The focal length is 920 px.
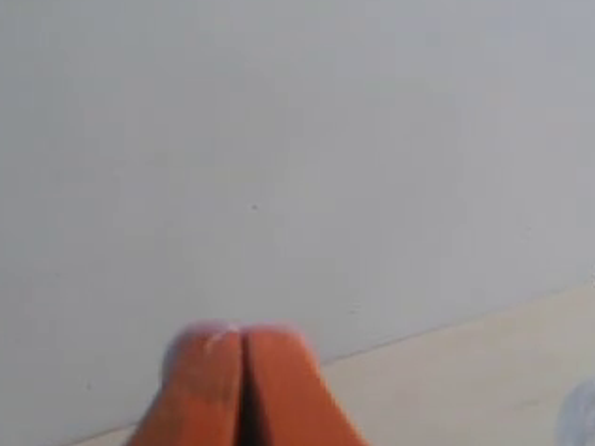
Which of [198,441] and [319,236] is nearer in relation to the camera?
[198,441]

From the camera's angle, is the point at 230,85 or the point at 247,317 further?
the point at 247,317

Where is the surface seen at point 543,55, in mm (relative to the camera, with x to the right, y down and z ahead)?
(227, -156, 869)

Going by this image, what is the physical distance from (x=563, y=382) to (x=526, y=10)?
32.8 centimetres

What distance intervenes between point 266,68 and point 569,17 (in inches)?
12.62

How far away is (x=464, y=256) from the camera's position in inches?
35.47

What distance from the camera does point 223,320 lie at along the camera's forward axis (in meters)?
0.781

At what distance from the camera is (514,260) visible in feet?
3.076

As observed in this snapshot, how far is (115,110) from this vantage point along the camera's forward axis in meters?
0.670

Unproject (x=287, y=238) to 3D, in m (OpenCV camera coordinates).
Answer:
(-0.009, 0.013, 0.787)

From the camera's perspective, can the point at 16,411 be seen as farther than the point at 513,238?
No

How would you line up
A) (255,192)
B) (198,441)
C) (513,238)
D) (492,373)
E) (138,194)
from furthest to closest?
(513,238) > (492,373) > (255,192) > (138,194) > (198,441)

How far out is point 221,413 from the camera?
9.5 cm

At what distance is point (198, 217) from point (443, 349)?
0.282m

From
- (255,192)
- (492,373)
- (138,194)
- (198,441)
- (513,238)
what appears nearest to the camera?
(198,441)

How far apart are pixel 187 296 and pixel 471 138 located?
0.302m

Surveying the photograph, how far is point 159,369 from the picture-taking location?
2.507ft

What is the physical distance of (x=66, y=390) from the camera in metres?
0.726

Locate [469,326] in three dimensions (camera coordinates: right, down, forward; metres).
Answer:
(0.166, 0.099, 0.920)

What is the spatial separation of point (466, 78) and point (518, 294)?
24.6 cm

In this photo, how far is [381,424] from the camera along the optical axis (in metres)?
0.765

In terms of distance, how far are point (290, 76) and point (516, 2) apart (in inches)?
9.29

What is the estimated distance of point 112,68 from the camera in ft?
2.160
